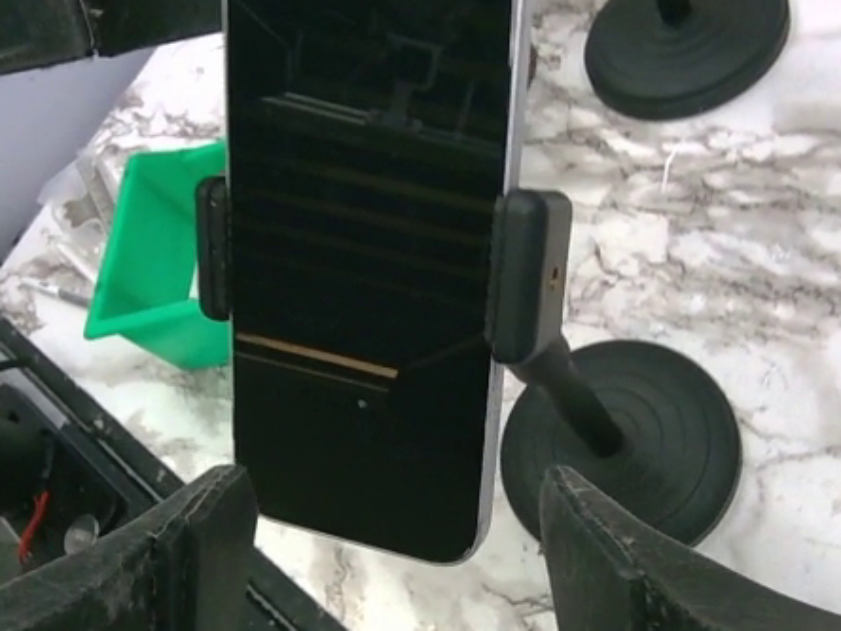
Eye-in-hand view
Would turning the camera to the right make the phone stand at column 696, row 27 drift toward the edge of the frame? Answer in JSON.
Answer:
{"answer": "no"}
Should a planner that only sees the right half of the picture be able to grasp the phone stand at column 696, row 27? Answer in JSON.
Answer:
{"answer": "yes"}
